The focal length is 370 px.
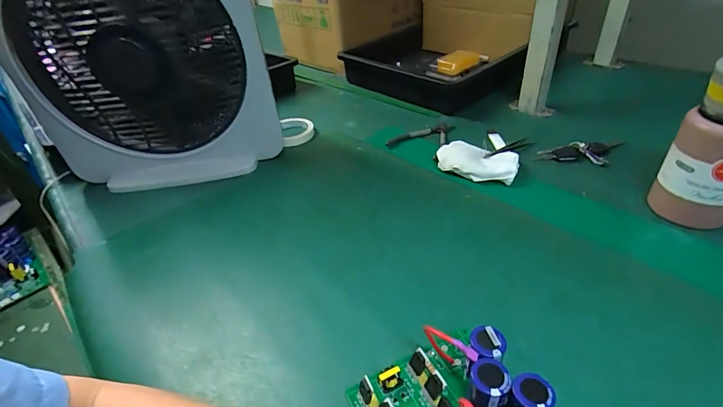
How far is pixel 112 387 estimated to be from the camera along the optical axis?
0.307 m

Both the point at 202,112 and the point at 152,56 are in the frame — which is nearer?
the point at 152,56

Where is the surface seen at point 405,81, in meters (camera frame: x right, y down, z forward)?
(0.092, -0.257, 0.789)

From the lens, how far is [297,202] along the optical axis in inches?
23.95

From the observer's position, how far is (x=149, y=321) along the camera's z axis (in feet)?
1.394

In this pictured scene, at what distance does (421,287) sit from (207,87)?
1.435 ft

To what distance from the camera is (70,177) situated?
0.667m

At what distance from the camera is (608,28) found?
2.967 feet

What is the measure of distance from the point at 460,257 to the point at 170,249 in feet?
1.276

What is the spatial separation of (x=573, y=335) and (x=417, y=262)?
0.184 metres

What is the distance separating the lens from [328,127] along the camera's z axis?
77.5 centimetres

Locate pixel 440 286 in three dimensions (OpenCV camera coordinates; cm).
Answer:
(9.4, 9.9, 44.4)

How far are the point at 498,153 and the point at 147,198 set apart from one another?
593mm

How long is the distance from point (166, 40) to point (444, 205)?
18.96 inches

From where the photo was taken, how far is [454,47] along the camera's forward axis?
1056 millimetres

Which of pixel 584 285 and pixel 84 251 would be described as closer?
pixel 584 285

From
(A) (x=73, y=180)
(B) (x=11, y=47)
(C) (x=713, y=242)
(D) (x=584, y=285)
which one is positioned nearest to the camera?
(D) (x=584, y=285)

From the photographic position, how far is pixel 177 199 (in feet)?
2.015

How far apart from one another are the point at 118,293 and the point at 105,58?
320 millimetres

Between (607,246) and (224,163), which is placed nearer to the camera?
(607,246)

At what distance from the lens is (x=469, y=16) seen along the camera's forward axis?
0.933 m

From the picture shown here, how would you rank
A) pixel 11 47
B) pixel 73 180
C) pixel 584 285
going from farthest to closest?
pixel 73 180, pixel 11 47, pixel 584 285

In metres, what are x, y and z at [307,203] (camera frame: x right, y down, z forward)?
(-0.087, 0.000, 0.604)
